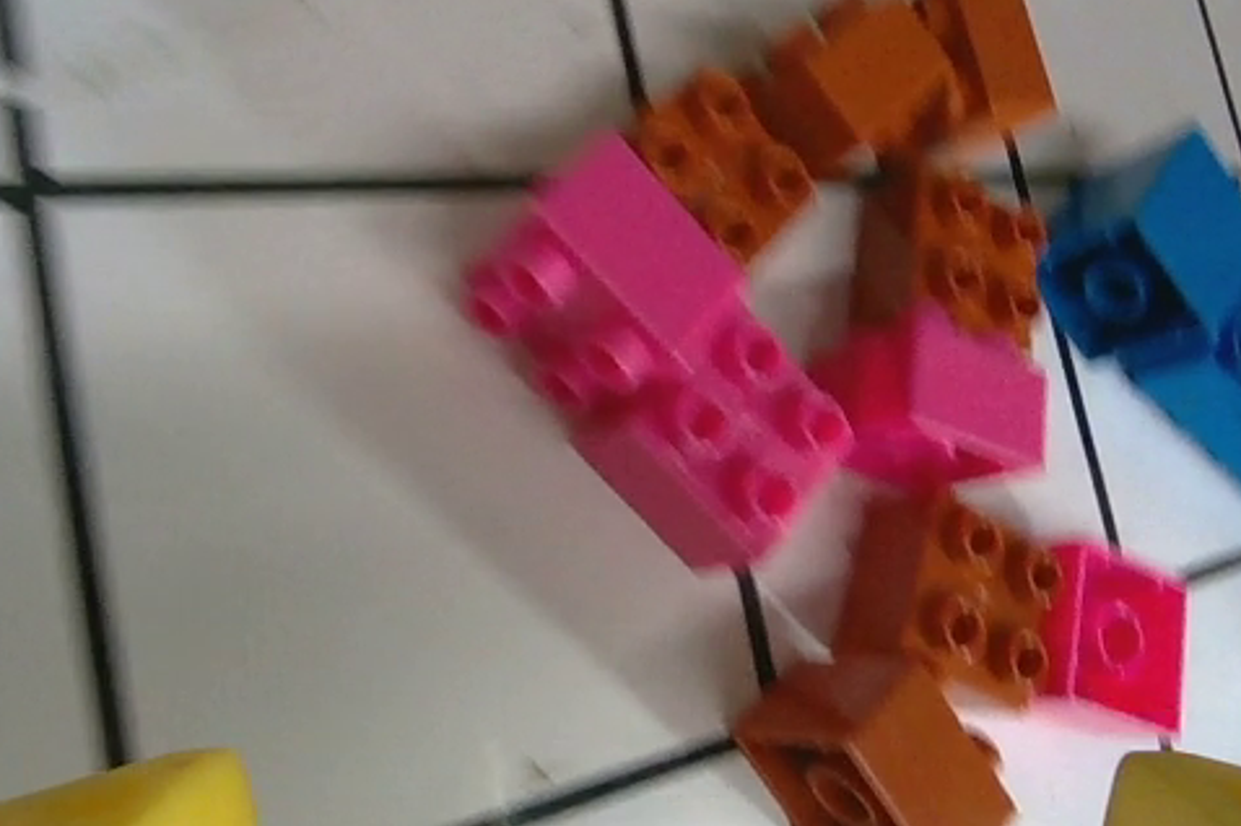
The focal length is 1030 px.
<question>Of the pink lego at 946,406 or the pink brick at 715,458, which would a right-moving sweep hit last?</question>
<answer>The pink lego.</answer>
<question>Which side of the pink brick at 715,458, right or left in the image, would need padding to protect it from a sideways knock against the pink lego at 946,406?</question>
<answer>Right.</answer>
